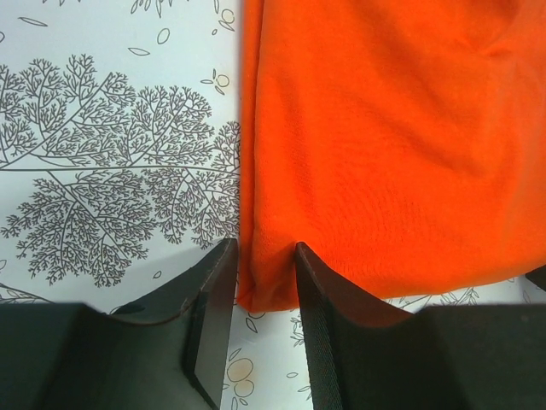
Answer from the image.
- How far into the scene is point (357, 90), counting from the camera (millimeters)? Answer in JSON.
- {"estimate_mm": 159}
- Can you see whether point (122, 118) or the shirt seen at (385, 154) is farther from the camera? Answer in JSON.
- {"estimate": "shirt seen at (385, 154)"}
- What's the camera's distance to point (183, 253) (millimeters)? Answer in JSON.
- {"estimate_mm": 145}
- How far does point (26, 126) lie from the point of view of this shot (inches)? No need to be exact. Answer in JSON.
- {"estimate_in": 5}
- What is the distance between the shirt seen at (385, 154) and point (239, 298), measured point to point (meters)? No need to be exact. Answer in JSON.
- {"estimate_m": 0.10}
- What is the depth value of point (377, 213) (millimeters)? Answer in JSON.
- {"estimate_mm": 163}
